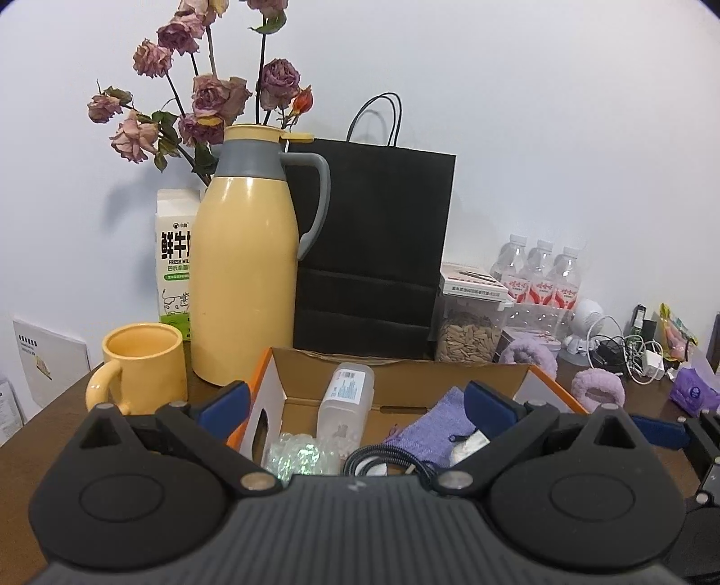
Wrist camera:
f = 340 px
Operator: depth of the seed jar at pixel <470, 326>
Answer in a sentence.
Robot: It's about 49.8 cm away.
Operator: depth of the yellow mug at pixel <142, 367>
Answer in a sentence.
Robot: It's about 27.2 cm away.
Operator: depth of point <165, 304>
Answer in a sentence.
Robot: It's about 44.3 cm away.
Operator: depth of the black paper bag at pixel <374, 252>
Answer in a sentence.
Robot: It's about 49.3 cm away.
